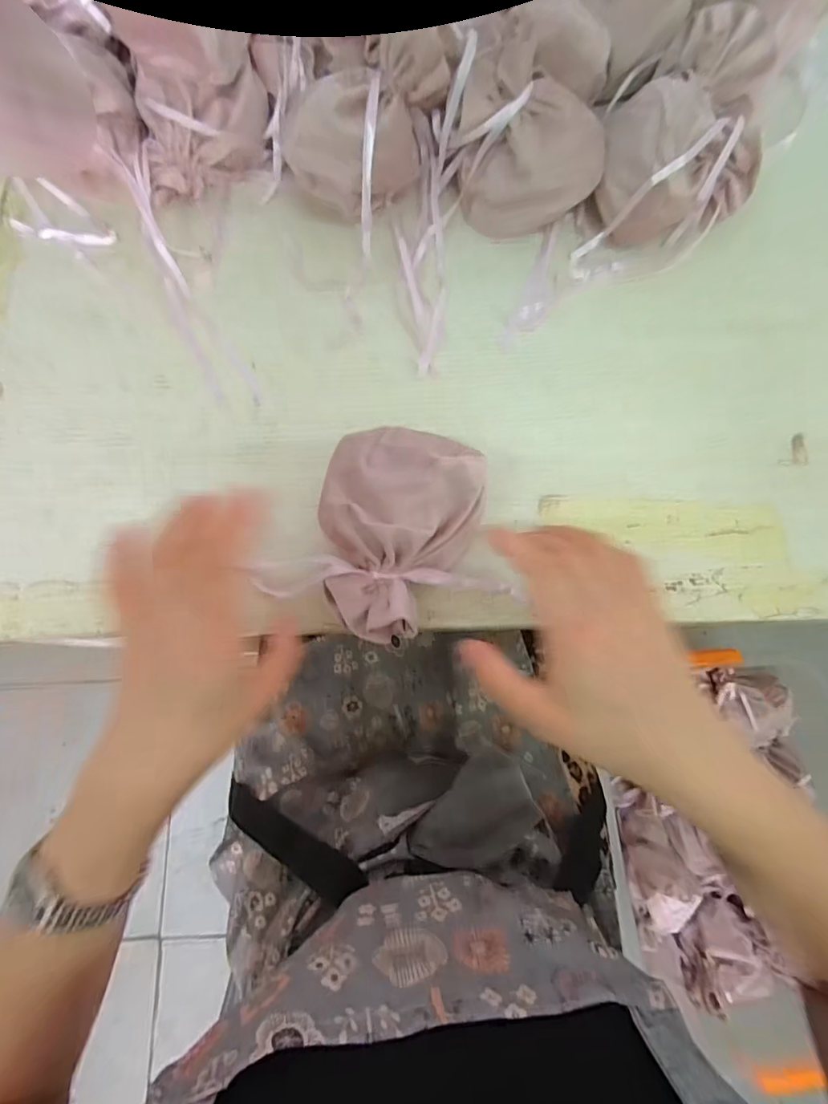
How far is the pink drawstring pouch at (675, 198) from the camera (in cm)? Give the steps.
Edges: (664, 76), (664, 241)
Physical size ≈ 13.1 cm
Size in the image = 241 − 76 = 165 px
Focal length ≈ 510 px
Distance = focal length × physical size ÷ size in the image = 510 × 13.1 ÷ 165 = 40.5 cm
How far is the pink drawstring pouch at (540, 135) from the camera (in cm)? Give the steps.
Edges: (518, 34), (518, 238)
Physical size ≈ 15.7 cm
Size in the image = 238 − 34 = 204 px
Distance = focal length × physical size ÷ size in the image = 510 × 15.7 ÷ 204 = 39.2 cm
